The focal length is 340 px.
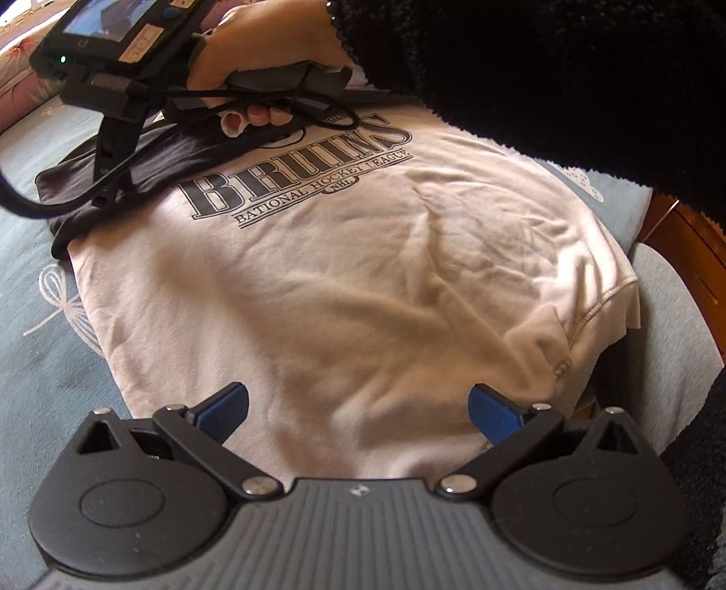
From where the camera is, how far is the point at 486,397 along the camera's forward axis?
123 mm

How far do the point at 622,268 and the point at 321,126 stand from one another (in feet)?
1.08

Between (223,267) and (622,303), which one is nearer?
(223,267)

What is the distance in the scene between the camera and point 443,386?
177 millimetres

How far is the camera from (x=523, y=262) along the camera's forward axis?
0.798ft

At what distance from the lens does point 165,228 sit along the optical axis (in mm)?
213

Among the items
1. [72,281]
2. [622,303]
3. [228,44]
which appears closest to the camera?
[228,44]

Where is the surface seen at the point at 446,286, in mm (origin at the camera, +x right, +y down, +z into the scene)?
(55, -12, 210)

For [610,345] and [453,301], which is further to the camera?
[610,345]

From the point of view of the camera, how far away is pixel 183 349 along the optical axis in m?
0.17

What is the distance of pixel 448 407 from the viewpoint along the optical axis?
16.9 cm

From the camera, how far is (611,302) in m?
0.22

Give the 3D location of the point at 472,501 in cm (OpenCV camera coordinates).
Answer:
(2.2, 3.8, 5.6)

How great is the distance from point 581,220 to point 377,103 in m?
0.26

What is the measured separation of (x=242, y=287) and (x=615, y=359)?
0.999 feet

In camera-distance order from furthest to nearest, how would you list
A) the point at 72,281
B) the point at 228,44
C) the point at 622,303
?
the point at 622,303 > the point at 72,281 > the point at 228,44

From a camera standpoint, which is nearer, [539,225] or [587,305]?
[587,305]

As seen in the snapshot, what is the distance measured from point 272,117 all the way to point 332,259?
10.3 cm

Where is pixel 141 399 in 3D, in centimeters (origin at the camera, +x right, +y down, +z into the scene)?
(-11.5, 4.9, 14.6)

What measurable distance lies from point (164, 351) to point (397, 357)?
5.27 inches

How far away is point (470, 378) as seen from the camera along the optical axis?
17.9 cm

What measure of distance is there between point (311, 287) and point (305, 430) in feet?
0.28

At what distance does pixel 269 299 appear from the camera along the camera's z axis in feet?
0.64
